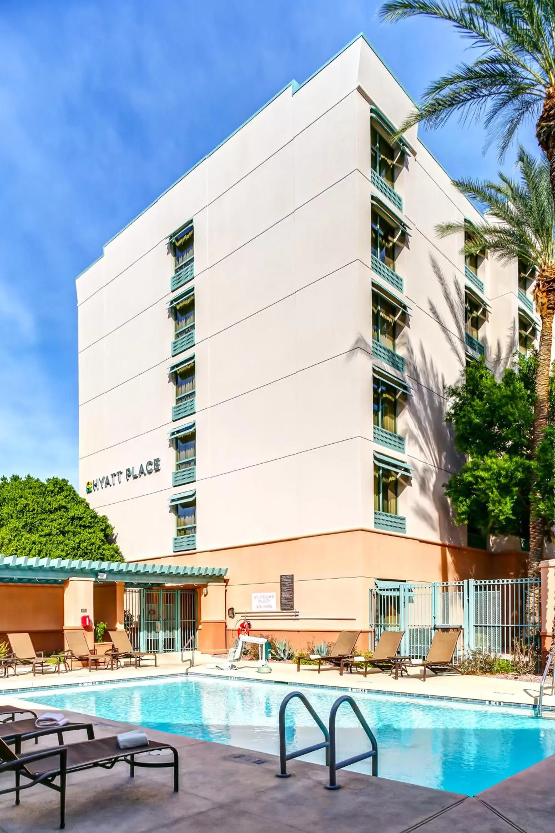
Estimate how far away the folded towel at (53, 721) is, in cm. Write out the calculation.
Edges: (35, 722), (68, 719)
Real size ≈ 36.1 cm
Apparent size = √((68 − 35)² + (722 − 719)²) = 33 px
Focal length ≈ 730 px
Distance = focal length × real size ÷ apparent size = 730 × 36.1 ÷ 33 = 798.6 cm
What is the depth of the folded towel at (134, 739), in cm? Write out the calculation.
Edges: (117, 742), (147, 737)
Real size ≈ 27.9 cm
Apparent size = √((147 − 117)² + (742 − 737)²) = 30 px
Distance = focal length × real size ÷ apparent size = 730 × 27.9 ÷ 30 = 678.9 cm
